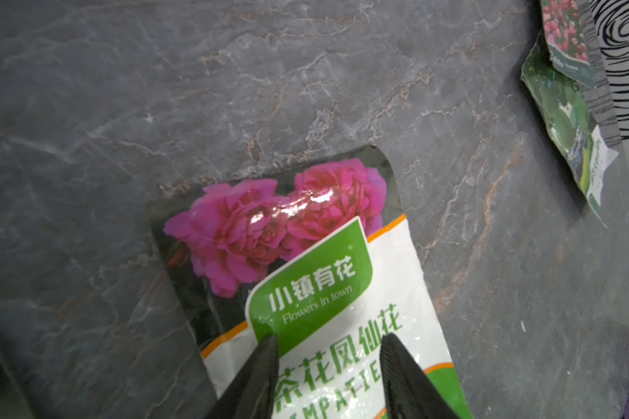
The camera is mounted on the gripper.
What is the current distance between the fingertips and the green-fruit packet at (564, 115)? ~0.311 m
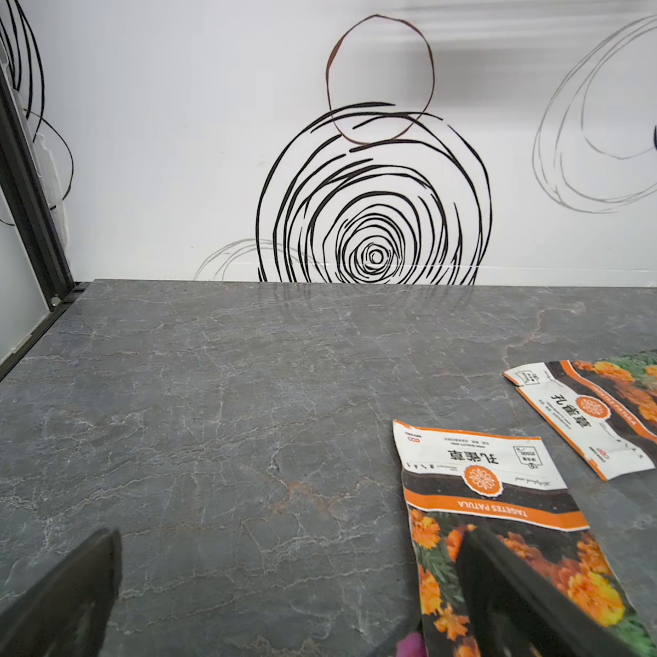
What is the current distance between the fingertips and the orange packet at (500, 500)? ~0.205 m
